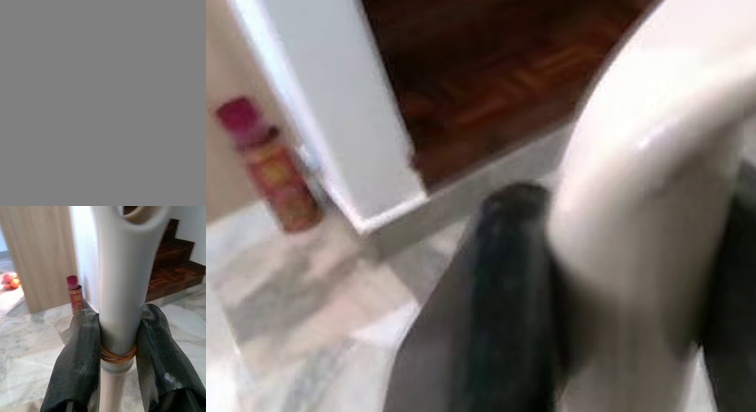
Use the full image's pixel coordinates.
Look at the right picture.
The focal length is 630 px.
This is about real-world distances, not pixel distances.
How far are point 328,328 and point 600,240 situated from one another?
1.146 metres

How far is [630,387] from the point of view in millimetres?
86

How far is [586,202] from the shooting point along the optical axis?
0.068m

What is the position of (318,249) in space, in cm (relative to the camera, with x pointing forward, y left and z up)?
(135.0, 33.3, -9.0)

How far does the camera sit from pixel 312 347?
3.709 feet

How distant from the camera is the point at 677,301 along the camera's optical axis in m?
0.071

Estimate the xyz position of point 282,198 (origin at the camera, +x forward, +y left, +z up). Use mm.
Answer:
(1360, 408, 16)

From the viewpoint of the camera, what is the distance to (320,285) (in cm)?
125.8

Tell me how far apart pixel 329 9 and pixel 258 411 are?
2.120 feet

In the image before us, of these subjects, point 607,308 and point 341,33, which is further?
point 341,33

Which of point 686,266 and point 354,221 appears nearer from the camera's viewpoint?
point 686,266

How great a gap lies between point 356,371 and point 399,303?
5.84 inches

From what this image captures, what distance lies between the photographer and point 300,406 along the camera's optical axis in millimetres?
1037

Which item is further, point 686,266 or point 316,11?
point 316,11

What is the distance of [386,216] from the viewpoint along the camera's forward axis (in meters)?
1.228

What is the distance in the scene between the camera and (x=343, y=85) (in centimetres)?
106.4

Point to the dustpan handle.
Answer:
[669,170]

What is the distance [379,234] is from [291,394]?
32.5cm
